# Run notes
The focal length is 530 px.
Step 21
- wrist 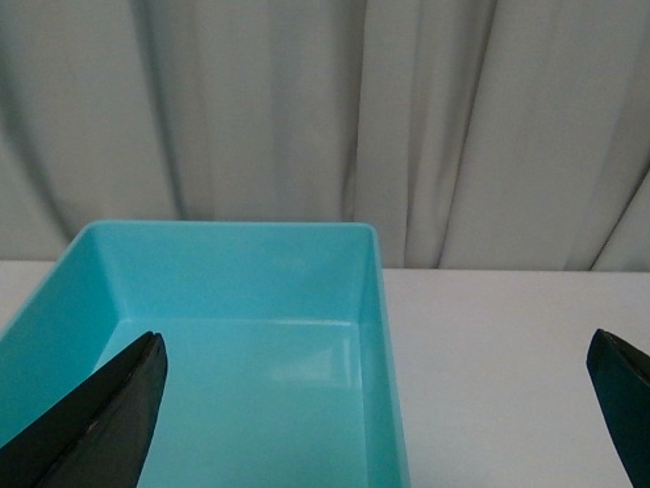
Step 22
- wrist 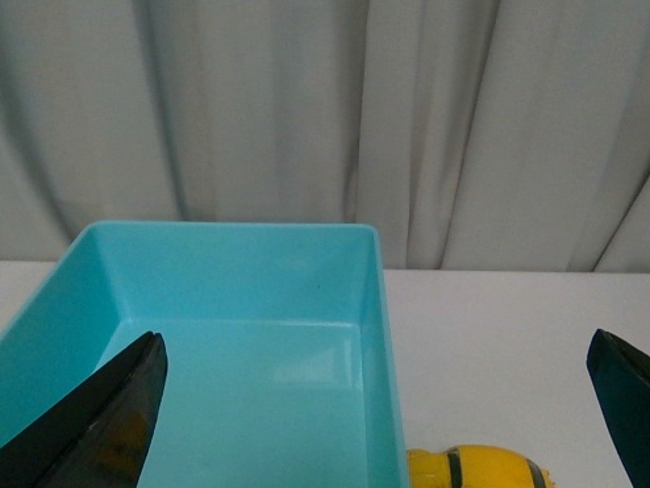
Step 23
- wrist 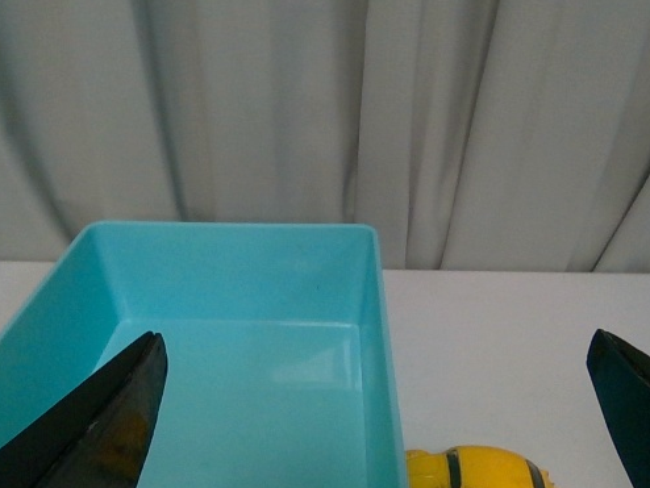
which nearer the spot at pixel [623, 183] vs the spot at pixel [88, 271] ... The spot at pixel [88, 271]
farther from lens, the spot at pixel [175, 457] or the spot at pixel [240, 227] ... The spot at pixel [240, 227]
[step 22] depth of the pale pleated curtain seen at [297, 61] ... 41.9 cm
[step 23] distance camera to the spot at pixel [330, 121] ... 45.5 cm
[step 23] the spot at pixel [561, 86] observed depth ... 42.0 cm
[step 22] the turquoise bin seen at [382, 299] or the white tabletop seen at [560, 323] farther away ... The white tabletop
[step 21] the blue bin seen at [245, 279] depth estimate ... 45.2 cm
